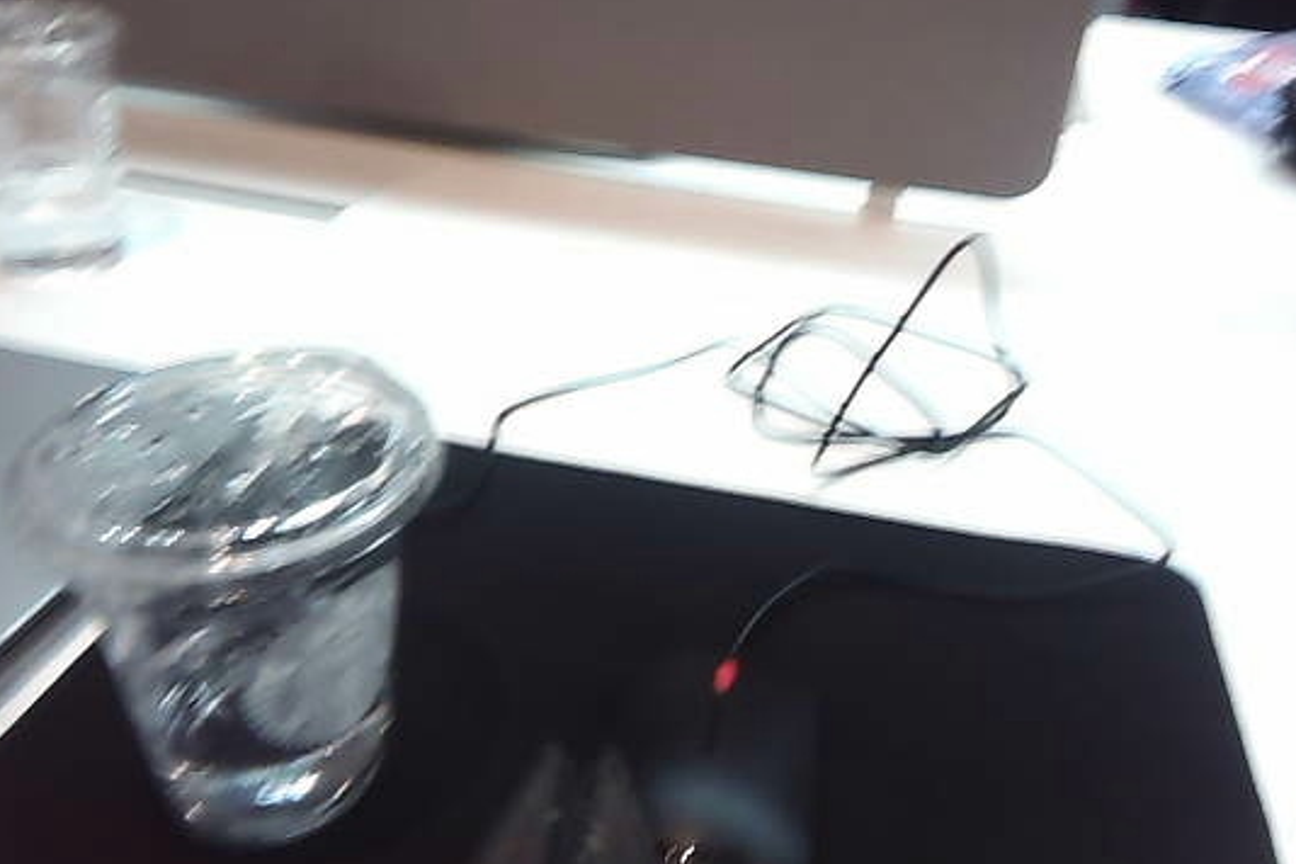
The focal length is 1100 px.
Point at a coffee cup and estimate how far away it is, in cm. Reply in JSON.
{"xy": [241, 590], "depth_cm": 24.0}
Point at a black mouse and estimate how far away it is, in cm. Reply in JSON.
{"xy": [726, 797], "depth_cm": 28.1}
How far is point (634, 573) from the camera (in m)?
0.40
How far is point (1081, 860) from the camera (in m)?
0.31
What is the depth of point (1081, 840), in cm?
31.3
